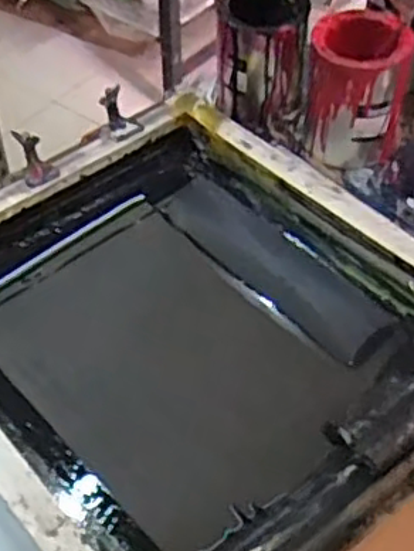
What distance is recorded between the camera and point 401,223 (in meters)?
0.90

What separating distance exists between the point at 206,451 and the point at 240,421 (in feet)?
0.13

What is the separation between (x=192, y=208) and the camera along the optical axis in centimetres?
92.9

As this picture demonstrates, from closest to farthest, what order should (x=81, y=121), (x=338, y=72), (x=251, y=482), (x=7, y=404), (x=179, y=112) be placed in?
(x=251, y=482) < (x=7, y=404) < (x=338, y=72) < (x=179, y=112) < (x=81, y=121)

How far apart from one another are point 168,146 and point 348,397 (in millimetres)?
409

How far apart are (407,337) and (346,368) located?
6.9 cm

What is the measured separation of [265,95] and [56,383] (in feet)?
1.49

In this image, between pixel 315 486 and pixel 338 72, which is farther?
pixel 338 72

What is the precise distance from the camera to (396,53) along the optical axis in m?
0.88

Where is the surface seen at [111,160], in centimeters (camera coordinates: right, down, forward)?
(-11.1, -13.3, 95.5)

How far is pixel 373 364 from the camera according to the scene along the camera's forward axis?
0.74 meters

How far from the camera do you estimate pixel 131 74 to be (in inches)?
97.38

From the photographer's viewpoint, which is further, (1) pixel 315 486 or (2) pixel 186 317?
(2) pixel 186 317

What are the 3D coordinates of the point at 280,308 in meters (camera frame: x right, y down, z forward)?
(0.073, 0.033, 0.812)

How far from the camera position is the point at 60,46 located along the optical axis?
2.41m

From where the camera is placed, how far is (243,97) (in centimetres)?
101.3

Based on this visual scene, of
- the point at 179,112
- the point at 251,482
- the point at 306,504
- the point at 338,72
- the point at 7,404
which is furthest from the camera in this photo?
the point at 179,112

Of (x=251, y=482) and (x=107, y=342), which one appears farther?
(x=107, y=342)

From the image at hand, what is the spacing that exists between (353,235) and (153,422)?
0.915 feet

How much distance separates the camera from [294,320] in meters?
0.80

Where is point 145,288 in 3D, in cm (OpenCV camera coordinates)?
(-6.4, 1.3, 84.5)

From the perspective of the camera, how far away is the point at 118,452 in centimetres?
71.9

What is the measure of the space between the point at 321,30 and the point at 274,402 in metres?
0.43
